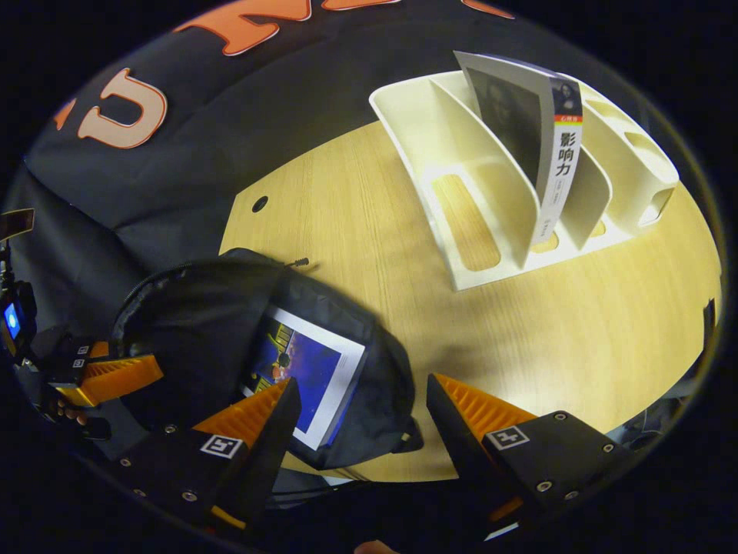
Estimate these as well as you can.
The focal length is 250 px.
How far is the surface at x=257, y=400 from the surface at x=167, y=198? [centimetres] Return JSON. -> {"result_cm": 83.6}
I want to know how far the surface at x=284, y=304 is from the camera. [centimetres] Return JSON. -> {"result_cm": 31.3}
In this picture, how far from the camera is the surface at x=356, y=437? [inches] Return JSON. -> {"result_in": 8.9}
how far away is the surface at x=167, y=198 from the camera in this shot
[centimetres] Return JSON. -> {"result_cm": 56.9}
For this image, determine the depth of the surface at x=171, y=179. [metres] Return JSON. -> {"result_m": 0.509}
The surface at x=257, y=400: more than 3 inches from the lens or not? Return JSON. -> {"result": true}
